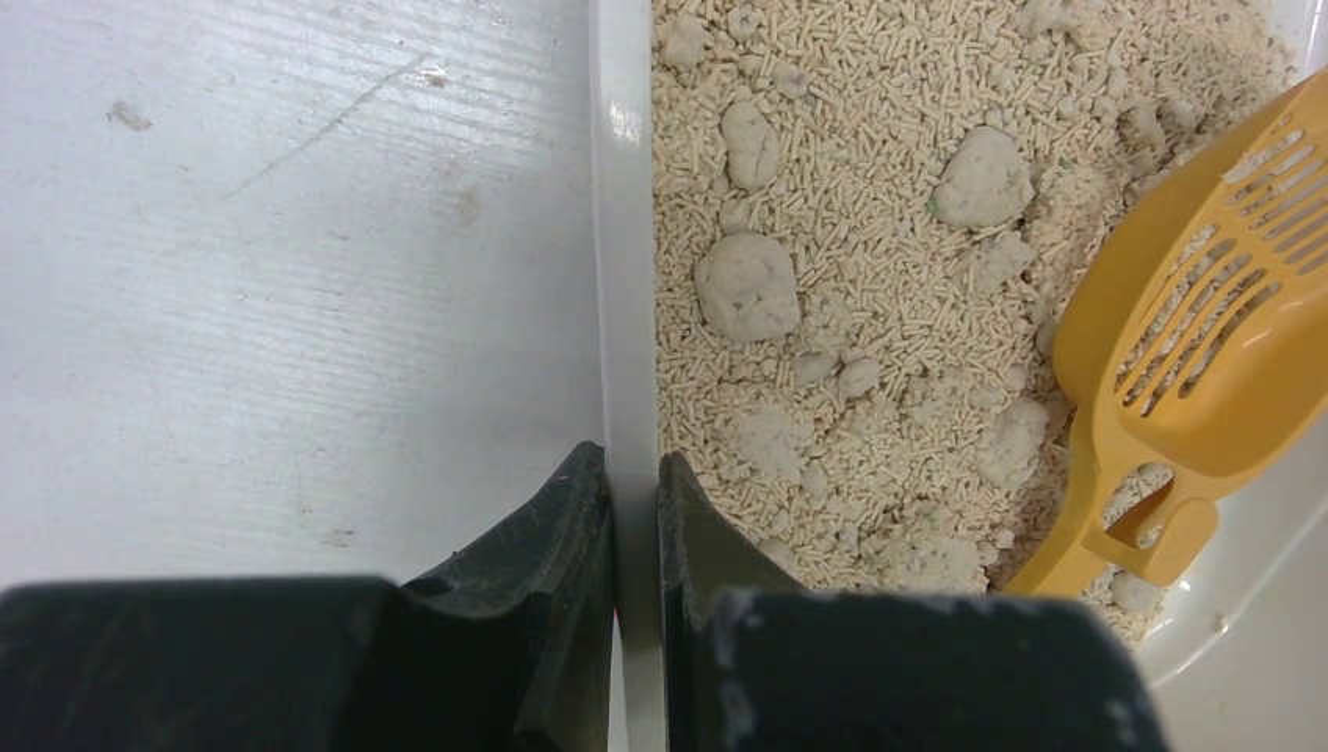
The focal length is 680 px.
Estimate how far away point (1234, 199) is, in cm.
19.4
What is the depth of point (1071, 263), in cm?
21.0
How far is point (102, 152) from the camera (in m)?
0.159
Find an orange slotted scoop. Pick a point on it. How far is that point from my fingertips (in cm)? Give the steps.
Where the fingertips would meet: at (636, 461), depth: about 14.9 cm
Orange slotted scoop: at (1192, 337), depth: about 21.5 cm
Forward = object depth - fingertip depth = 21.5 - 14.9 = 6.6 cm
Right of the fingertips: about 17.6 cm
Down from the fingertips: about -3.2 cm
Total distance = sqrt(forward^2 + right^2 + down^2) = sqrt(6.6^2 + 17.6^2 + (-3.2)^2) = 19.1 cm
